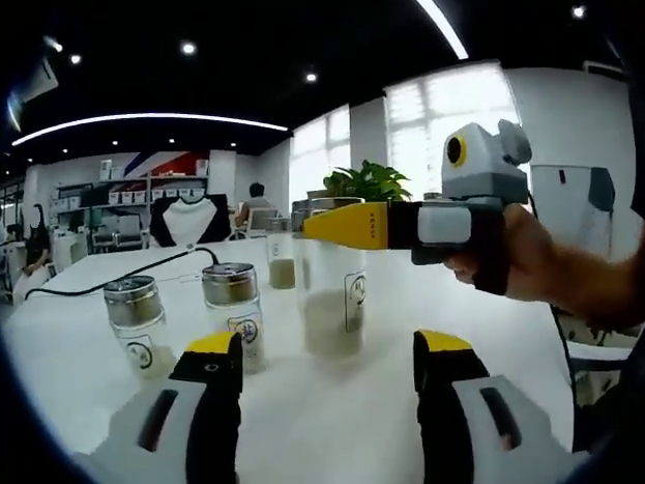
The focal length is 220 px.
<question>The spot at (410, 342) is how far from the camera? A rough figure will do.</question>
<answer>Approx. 18 cm</answer>
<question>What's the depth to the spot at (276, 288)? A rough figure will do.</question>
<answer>Approx. 38 cm</answer>
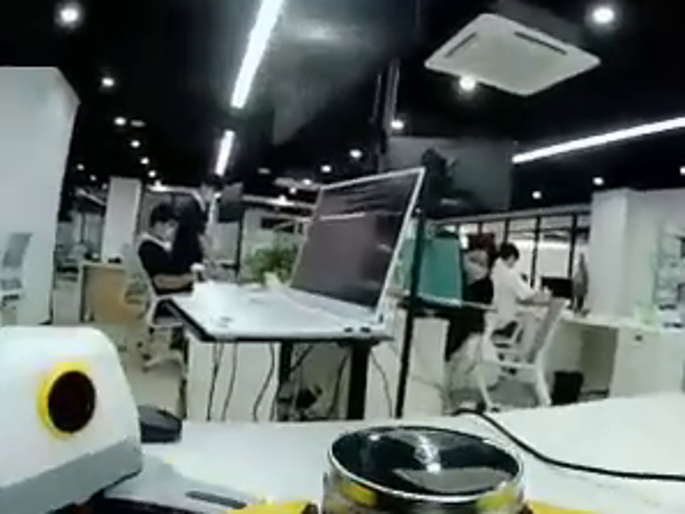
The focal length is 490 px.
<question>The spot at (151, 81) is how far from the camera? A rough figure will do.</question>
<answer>Approx. 453 cm</answer>
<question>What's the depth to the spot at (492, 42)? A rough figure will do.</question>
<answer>Approx. 279 cm</answer>
